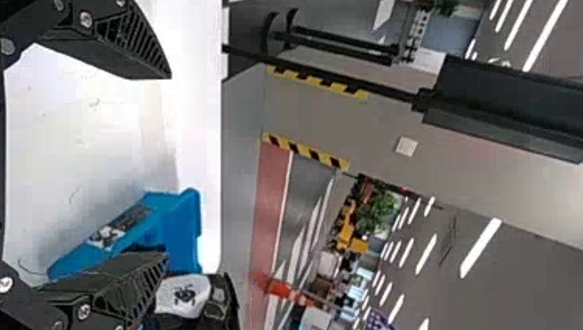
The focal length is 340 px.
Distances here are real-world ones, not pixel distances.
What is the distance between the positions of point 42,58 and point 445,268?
6.258 meters

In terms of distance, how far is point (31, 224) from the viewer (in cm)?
36.8

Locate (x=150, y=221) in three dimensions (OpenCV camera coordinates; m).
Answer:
(-0.195, 0.078, 0.459)

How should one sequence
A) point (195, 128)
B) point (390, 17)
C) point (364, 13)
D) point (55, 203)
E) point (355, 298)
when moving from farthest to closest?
point (355, 298) → point (390, 17) → point (364, 13) → point (195, 128) → point (55, 203)

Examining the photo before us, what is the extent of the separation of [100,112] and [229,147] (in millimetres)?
2061

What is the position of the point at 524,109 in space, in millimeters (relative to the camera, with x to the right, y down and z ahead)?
(991, -235, 1429)

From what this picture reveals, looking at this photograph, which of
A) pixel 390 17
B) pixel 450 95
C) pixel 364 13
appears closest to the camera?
pixel 450 95

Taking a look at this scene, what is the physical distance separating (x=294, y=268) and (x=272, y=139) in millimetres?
4227

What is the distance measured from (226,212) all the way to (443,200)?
1710mm

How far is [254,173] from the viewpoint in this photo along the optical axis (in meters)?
3.067

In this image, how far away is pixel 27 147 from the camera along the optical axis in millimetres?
337

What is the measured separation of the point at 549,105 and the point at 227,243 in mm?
2542

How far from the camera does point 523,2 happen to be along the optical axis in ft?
22.852

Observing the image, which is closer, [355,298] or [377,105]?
[377,105]

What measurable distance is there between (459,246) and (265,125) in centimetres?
420.3

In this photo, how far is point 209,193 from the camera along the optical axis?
2.423 ft

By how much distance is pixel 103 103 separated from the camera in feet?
1.329

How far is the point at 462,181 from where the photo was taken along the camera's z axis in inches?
94.77

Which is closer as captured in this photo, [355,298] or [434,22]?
[355,298]

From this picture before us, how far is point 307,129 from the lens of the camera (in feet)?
8.870

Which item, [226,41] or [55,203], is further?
[226,41]

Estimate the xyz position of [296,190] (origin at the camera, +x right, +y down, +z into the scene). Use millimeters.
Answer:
(61, 350, 4602)

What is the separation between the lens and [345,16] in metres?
4.236
